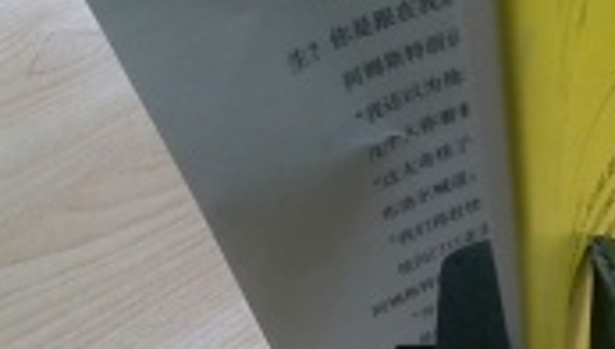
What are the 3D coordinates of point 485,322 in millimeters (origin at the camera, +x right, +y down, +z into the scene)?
(20, 16, 83)

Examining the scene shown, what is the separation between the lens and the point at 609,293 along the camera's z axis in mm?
83

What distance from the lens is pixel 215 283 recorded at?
233 mm

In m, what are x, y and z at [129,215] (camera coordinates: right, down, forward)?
(-0.051, 0.013, 0.246)

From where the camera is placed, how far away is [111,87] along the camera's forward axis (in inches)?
10.92

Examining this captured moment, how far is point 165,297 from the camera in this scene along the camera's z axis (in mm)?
230

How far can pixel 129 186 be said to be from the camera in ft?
0.830

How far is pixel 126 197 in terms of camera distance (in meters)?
0.250

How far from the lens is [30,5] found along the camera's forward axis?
0.298 metres

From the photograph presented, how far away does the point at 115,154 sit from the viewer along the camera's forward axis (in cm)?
26.0

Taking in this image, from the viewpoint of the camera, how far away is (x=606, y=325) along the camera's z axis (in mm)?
84

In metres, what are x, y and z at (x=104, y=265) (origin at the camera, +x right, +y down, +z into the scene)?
(-0.056, 0.027, 0.235)
